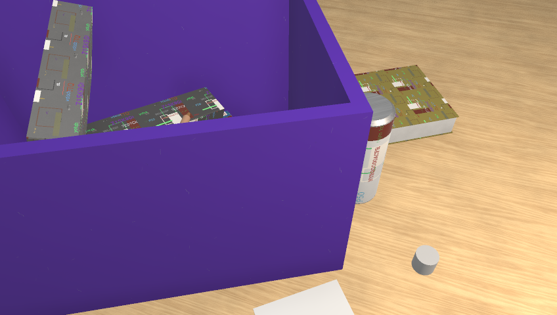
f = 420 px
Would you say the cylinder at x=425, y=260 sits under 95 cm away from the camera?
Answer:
Yes
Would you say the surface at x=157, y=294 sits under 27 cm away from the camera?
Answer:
No
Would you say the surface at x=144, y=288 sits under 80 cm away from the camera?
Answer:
Yes
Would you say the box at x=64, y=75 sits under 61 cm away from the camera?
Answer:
Yes
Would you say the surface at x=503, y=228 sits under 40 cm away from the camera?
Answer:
No
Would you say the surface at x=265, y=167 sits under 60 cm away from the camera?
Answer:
Yes
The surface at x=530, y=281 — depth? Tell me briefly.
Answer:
It's 43.9 cm away.
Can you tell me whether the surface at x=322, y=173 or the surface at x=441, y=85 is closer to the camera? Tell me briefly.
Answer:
I'd say the surface at x=322, y=173.
